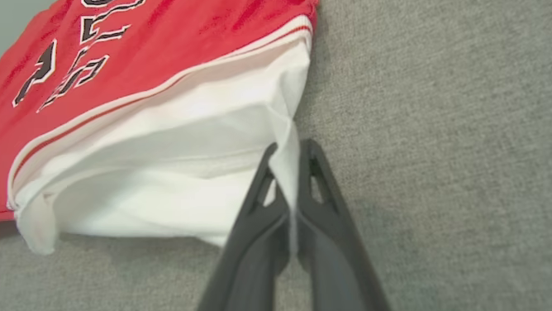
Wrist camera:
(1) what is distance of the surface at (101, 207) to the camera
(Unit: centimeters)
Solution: about 16.5 cm
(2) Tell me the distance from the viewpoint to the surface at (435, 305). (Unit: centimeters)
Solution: about 10.9 cm
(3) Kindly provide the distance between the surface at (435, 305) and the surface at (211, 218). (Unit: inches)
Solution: about 2.8 in
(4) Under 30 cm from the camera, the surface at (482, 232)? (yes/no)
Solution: yes
